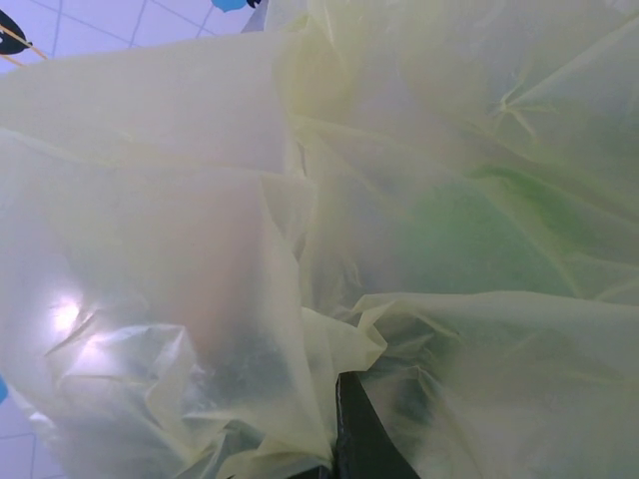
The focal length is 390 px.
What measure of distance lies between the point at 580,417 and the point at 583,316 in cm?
3.7

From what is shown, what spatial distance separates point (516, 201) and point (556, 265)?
34 mm

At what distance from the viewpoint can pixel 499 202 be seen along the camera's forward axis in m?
0.179

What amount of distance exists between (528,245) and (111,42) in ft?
1.896

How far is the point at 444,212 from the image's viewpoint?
187 millimetres

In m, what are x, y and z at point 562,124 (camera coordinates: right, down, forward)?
(0.105, -0.051, 0.170)

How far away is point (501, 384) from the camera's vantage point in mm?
150

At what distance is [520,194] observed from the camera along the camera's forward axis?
178 millimetres

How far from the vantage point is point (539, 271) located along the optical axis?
0.544ft

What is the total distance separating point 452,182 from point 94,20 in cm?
52.5

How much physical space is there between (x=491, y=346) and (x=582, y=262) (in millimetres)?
52

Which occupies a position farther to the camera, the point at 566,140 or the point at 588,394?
the point at 566,140

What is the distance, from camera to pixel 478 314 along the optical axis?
15.4 centimetres

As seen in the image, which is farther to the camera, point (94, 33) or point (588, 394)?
point (94, 33)

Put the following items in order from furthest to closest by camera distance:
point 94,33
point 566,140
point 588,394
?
point 94,33
point 566,140
point 588,394

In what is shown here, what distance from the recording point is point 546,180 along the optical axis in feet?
0.566

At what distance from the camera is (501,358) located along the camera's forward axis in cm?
15.2

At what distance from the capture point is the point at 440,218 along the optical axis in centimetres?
18.7

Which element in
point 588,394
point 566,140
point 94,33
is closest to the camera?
point 588,394

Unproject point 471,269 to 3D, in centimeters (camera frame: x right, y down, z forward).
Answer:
(6.7, 1.3, 17.5)

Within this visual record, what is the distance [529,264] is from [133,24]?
551 mm

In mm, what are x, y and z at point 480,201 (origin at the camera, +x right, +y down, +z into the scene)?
(73, -18, 180)
